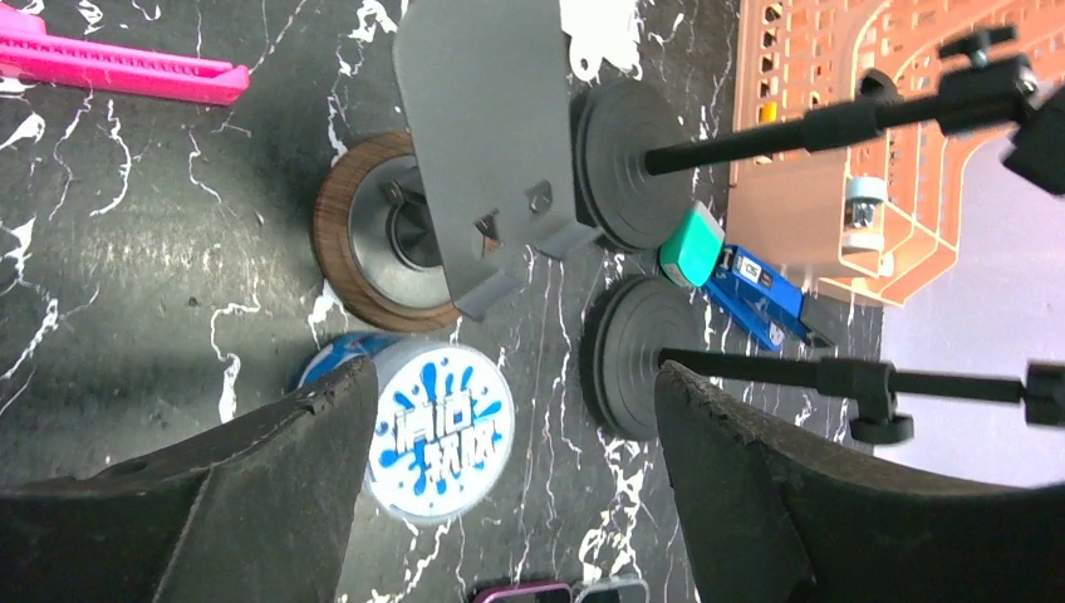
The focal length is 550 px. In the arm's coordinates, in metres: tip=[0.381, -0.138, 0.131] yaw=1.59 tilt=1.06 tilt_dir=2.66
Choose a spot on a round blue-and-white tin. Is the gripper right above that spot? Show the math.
Round blue-and-white tin: pixel (441, 442)
Going straight down, the gripper lands at: (422, 357)
Offset right in the image: about 0.008 m
Offset up in the image: about -0.031 m
Image right, in the arm's axes = (cos(yaw), sin(yaw)) = (cos(1.59), sin(1.59)) = (-0.019, 1.000)
Image up, in the arm's axes = (-sin(yaw), cos(yaw)) = (-1.000, -0.019)
Move = offset right * image right + offset up * image up = 0.008 * (-0.019, 1.000) + (-0.031) * (-1.000, -0.019) = (0.031, 0.009) m
New position = tip + move = (0.381, -0.138) + (0.031, 0.009) = (0.412, -0.129) m
Distance to move = sqrt(0.031^2 + 0.009^2) = 0.032 m
Lined up (within 0.02 m)? 0.032 >= 0.02, so no
